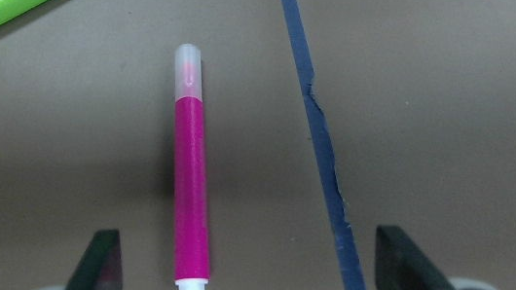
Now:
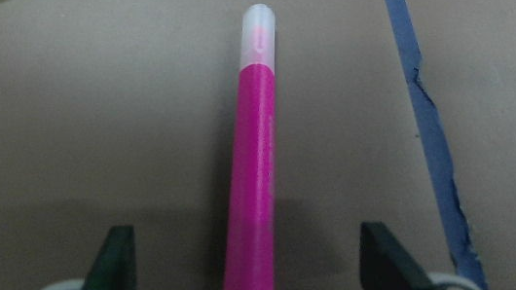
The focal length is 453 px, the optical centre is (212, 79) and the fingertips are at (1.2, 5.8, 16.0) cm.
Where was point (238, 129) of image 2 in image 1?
[177, 151]
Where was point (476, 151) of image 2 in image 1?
[351, 146]
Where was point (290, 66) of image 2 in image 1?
[214, 90]
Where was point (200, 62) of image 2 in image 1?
[143, 94]
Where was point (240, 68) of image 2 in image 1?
[175, 100]
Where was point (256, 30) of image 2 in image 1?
[185, 67]
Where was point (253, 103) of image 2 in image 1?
[186, 130]
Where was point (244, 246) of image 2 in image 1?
[186, 239]
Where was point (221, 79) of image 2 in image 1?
[162, 106]
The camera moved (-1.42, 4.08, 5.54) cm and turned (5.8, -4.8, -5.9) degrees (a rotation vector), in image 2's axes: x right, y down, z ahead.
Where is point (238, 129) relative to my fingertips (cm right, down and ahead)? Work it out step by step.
In image 1: (177, 151)
Lens distortion: small
With the camera's turn undone = (177, 151) rotated by (-5.8, 4.8, 5.9) degrees = (205, 196)
Parallax in y = 196 - 129 = 67 px
Pixels from centre = 196 - 79 = 117 px
Depth = (focal length × move down - pixels from centre × move ahead) / parallax = (453 × 4.08 - 117 × 5.54) / 67 = (1848.24 - 648.18) / 67 = 1200.06 / 67 = 17.9 cm
Right of the camera = (x - centre x) × depth / focal length = (238 - 212) × 17.9 / 453 = 1.0 cm
Down from the camera = (y - centre y) × depth / focal length = (129 - 79) × 17.9 / 453 = 2.0 cm
From the fingertips = (right, down, depth) - fingertips = (1.0, 2.0, 17.9) - (1.2, 5.8, 16.0) = (-0.2, -3.8, 1.9) cm
Between the fingers? no
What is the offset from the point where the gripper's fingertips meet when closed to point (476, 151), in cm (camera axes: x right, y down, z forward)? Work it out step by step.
In image 1: (351, 146)
Lens distortion: small
With the camera's turn undone = (351, 146) rotated by (-5.8, 4.8, 5.9) degrees = (387, 213)
Parallax in x = 387 - 476 = -89 px
Pixels from centre = 387 - 212 = 175 px
Depth = (focal length × move right - pixels from centre × move ahead) / parallax = (453 × (-1.42) - 175 × 5.54) / (-89) = (-643.26 - 969.5) / (-89) = -1612.76 / (-89) = 18.1 cm
Right of the camera = (x - centre x) × depth / focal length = (476 - 212) × 18.1 / 453 = 10.5 cm
Down from the camera = (y - centre y) × depth / focal length = (151 - 79) × 18.1 / 453 = 2.9 cm
From the fingertips = (right, down, depth) - fingertips = (10.5, 2.9, 18.1) - (1.2, 5.8, 16.0) = (9.3, -2.9, 2.1) cm
Between the fingers? no
